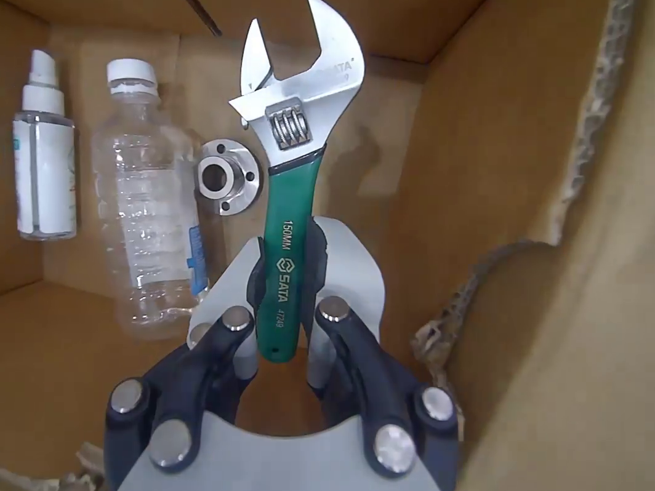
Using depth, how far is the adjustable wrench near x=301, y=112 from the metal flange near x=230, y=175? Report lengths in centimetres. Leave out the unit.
11.5
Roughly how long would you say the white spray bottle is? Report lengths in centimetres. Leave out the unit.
14.2
